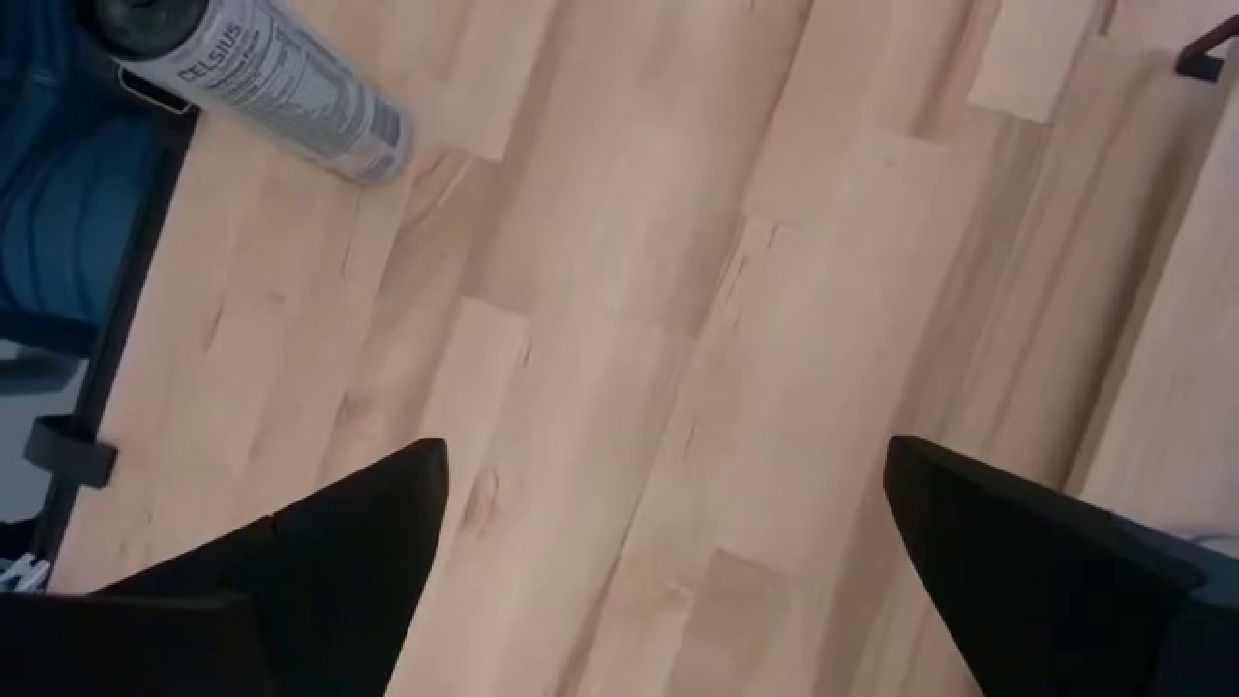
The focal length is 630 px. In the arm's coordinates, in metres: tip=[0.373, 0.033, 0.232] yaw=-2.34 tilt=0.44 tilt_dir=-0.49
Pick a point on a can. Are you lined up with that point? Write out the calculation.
Can: pixel (235, 55)
Going straight down, the gripper lands at: (690, 414)
Error right in the picture: about -0.169 m
Error up in the picture: about 0.137 m
Picture right, in the arm's axes = (cos(yaw), sin(yaw)) = (cos(-2.34), sin(-2.34)) = (-0.696, -0.718)
Picture up, in the arm's axes = (-sin(yaw), cos(yaw)) = (0.718, -0.696)
Move = error right * picture right + error up * picture up = -0.169 * (-0.696, -0.718) + 0.137 * (0.718, -0.696) = (0.216, 0.026) m
Goal = tip + move = (0.373, 0.033) + (0.216, 0.026) = (0.589, 0.059) m
Distance to move = sqrt(0.216^2 + 0.026^2) = 0.218 m
Lined up (within 0.02 m)? 0.218 >= 0.02, so no
